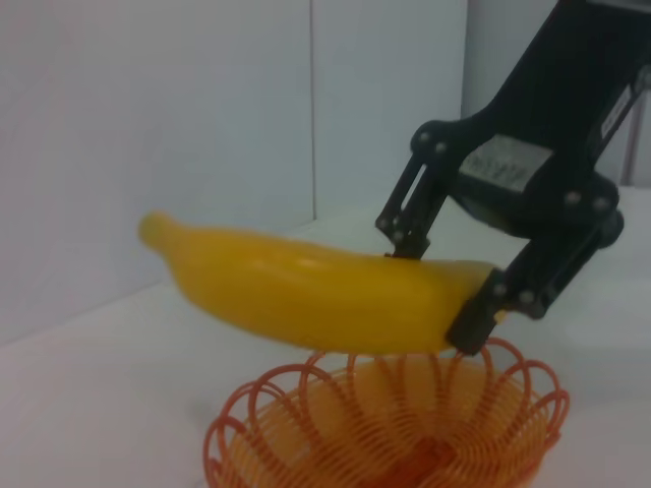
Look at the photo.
Are the camera and the point at [414, 66] less than 60in apart? (yes/no) Yes.
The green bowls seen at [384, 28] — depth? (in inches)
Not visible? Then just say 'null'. null
How far from the camera would you say the banana seen at [306, 290] is? (in inches)
Not visible? Then just say 'null'. 8.3
Can the camera see the basket right now? (yes/no) Yes.
